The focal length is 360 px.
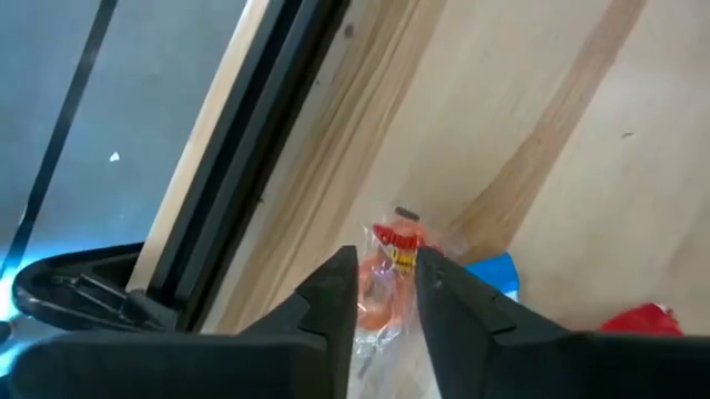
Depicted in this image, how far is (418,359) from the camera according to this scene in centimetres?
13.5

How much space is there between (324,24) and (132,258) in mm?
145

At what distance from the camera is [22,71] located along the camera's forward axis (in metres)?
1.260

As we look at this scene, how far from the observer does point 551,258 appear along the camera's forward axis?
122 mm

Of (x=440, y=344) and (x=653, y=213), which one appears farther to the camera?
(x=653, y=213)

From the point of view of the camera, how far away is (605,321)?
0.118m

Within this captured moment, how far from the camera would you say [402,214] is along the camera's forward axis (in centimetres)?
13.7

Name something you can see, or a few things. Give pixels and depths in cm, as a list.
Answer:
- blue wrapper (494, 273): 12.2 cm
- black frame rail (240, 166): 13.8 cm
- desk (534, 101): 12.3 cm
- red packet (643, 323): 11.3 cm

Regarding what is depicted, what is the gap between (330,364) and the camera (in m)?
0.055

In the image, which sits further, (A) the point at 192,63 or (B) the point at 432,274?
(A) the point at 192,63

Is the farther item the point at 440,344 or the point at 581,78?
the point at 581,78

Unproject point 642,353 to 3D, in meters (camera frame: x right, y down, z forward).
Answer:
(0.028, 0.015, 0.035)

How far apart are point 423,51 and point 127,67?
1324 mm

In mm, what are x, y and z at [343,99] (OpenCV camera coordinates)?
(-6, -41, 143)

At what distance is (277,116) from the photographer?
5.46 inches

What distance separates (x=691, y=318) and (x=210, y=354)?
5.64 inches

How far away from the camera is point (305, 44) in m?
0.134

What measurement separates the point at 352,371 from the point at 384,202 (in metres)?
0.069
